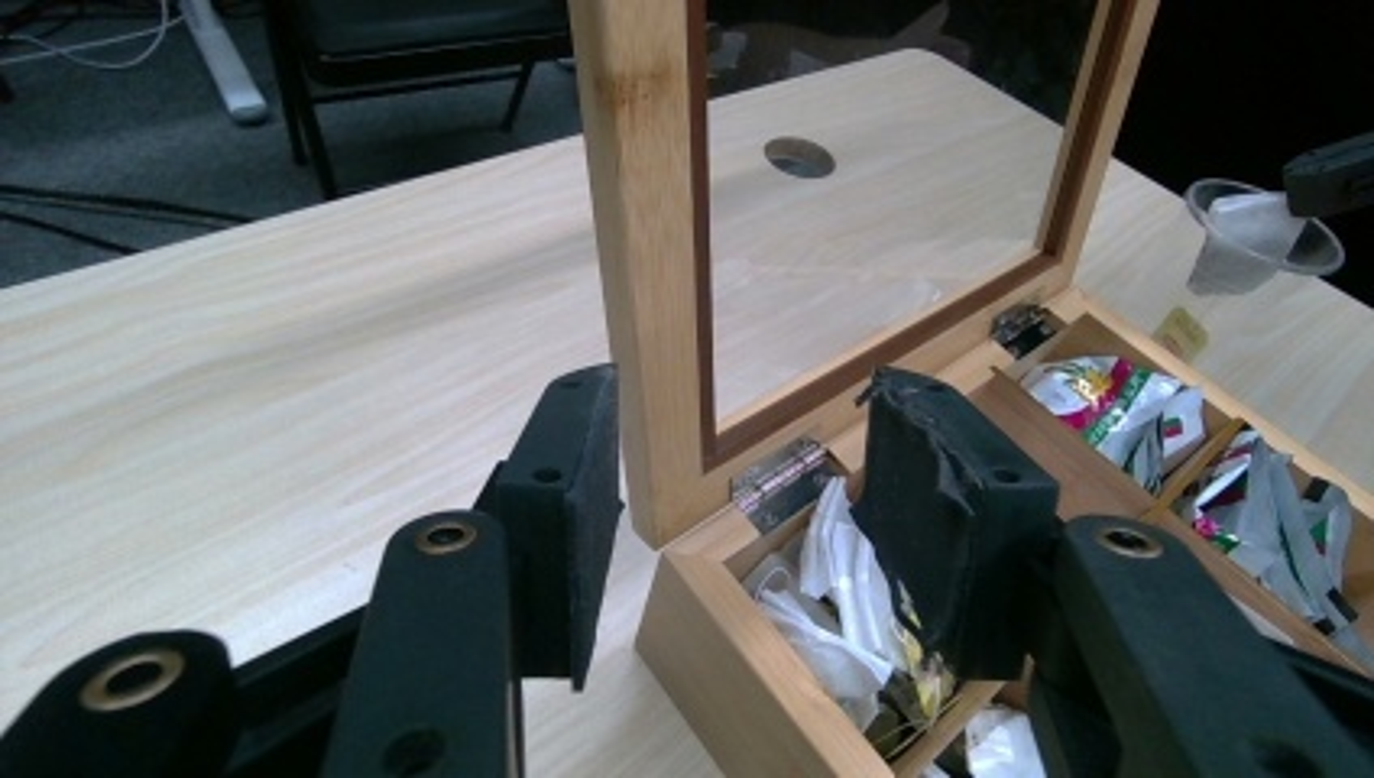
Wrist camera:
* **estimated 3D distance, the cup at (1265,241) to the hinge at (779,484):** 28.4 cm.
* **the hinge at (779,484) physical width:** 1.7 cm.
